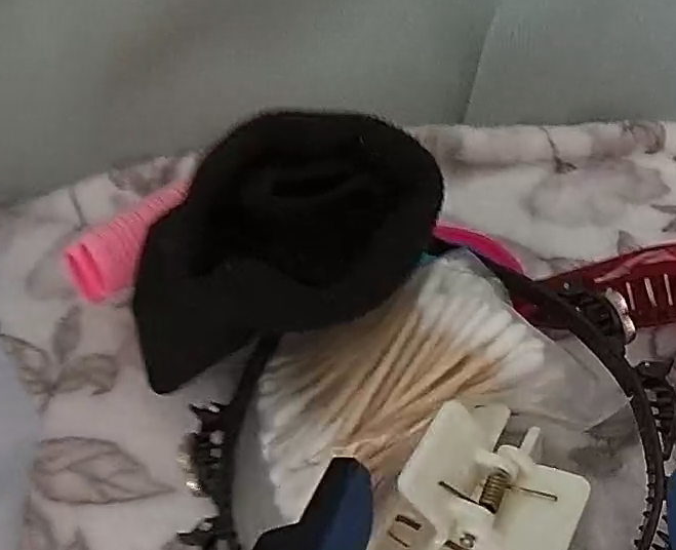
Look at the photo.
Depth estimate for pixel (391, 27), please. 24.8 centimetres
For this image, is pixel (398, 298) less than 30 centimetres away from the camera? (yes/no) Yes
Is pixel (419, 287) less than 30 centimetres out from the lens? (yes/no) Yes
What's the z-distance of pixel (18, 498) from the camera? 17.2 centimetres
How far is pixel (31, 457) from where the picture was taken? 18.5 centimetres
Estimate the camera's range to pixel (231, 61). 25.6 centimetres
